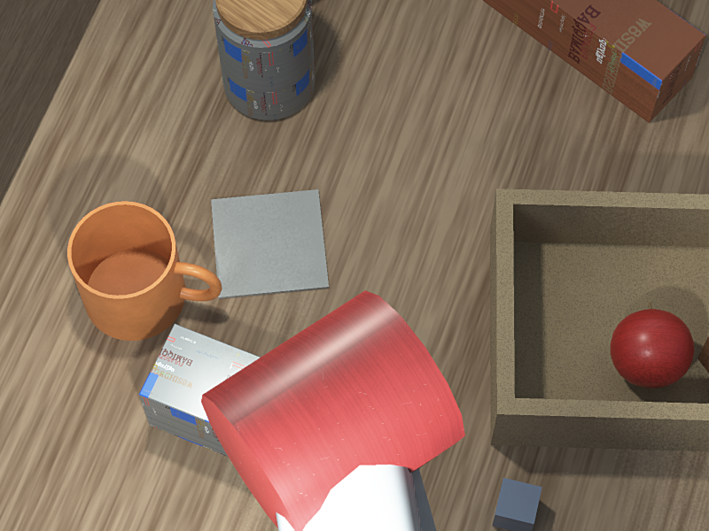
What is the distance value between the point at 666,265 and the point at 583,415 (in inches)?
7.84

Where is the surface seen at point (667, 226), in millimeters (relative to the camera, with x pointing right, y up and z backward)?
(266, 33, -1436)

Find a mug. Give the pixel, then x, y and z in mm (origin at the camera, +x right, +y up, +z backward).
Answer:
(130, 265), at (-194, 0, -1464)

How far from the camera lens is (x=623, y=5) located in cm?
149.3

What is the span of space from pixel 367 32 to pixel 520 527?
492mm

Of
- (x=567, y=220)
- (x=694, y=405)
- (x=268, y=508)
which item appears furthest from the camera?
(x=567, y=220)

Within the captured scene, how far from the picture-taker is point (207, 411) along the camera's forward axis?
903 mm

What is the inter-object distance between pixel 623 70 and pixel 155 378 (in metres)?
0.496

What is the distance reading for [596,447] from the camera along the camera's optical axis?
1394 mm

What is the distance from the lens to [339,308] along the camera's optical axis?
902mm

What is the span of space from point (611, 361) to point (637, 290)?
2.78 inches

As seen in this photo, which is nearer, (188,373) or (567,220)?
(188,373)

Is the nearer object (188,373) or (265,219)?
(188,373)

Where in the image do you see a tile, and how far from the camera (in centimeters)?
(269, 243), 147.3 centimeters

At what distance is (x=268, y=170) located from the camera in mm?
1507

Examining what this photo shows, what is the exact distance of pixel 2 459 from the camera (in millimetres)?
1394

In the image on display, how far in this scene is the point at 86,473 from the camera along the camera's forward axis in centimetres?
138.9

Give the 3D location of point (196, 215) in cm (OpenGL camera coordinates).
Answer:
(-13.9, 4.4, -148.9)

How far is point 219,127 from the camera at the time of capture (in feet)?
5.006
